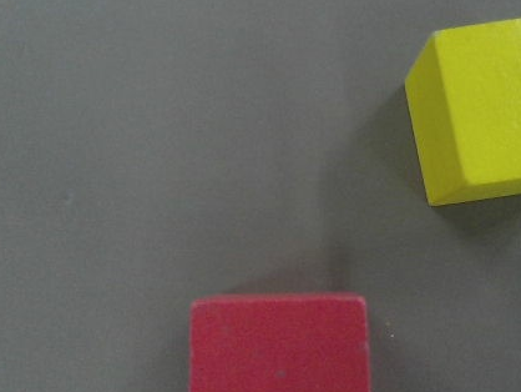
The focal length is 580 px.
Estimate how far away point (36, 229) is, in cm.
22.0
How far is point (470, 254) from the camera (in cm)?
21.1
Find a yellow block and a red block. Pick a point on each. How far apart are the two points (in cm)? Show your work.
Yellow block: at (515, 105), depth ≈ 17.8 cm
Red block: at (278, 366), depth ≈ 16.4 cm
Gap in the image plane ≈ 10.4 cm
Depth gap = 17.8 - 16.4 = 1.4 cm
Total distance = sqrt(gap in the image plane^2 + depth gap^2) = sqrt(10.4^2 + 1.4^2) = 10.5 cm
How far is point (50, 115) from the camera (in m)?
0.228
